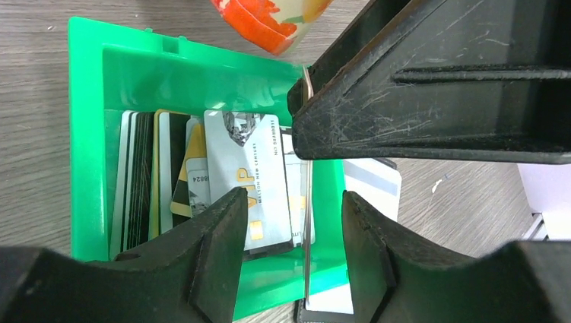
Of the green tray located at (87,126) and the card holder located at (330,278), the one in front from the camera's view is the green tray.
The depth at the floral cloth located at (273,4) is 14.0 centimeters.
As the crow flies, the floral cloth located at (273,4) to the green tray located at (87,126) is 8.7 centimeters.
In the comparison between pixel (144,187) and pixel (501,149), the closer to the camera is pixel (501,149).
Between pixel (392,241) and pixel (82,105), the one more in the foreground is pixel (392,241).
